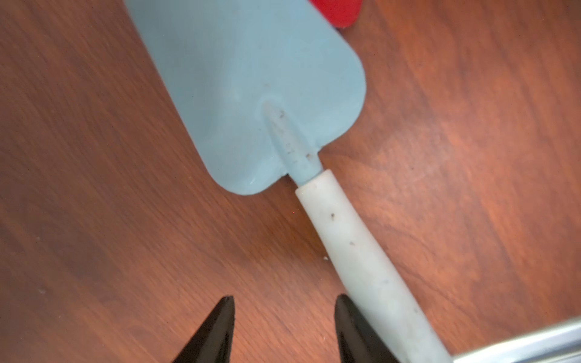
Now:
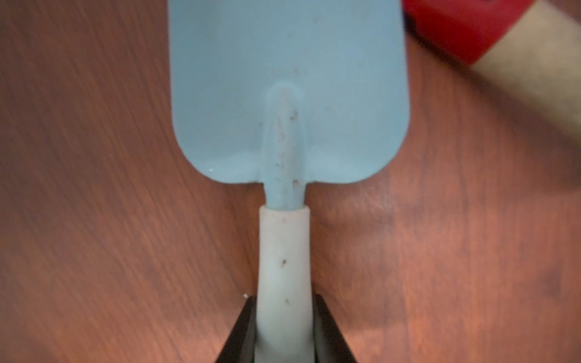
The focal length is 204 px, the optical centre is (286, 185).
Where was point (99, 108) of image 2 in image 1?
[172, 144]
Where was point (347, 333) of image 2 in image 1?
[435, 266]
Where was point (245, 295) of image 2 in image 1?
[325, 257]
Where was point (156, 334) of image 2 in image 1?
[262, 313]
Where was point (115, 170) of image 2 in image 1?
[195, 187]
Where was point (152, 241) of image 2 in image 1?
[237, 234]
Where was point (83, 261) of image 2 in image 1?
[193, 267]
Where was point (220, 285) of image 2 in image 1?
[301, 255]
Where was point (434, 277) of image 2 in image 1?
[516, 180]
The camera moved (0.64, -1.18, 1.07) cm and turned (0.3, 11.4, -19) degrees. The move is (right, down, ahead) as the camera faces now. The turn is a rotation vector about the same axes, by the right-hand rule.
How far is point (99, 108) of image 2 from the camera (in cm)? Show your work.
Same point in image 1: (172, 144)
Lens distortion: small
Corrected for the turn = (172, 144) rotated by (-0.3, -11.4, 19) degrees = (136, 93)
Disparity in x = 136 − 99 = 37 px
Pixels from centre = 136 − 286 = -150 px
Depth = (focal length × move right − pixels from centre × move ahead) / disparity = (204 × 0.64 − (-150) × 1.07) / 37 = (130.56 − (-160.5)) / 37 = 291.06 / 37 = 7.9 cm
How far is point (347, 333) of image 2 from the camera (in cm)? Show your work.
Same point in image 1: (435, 266)
Lens distortion: small, but non-square pixels can throw off triangulation
Depth by eye ≈ 10.0 cm
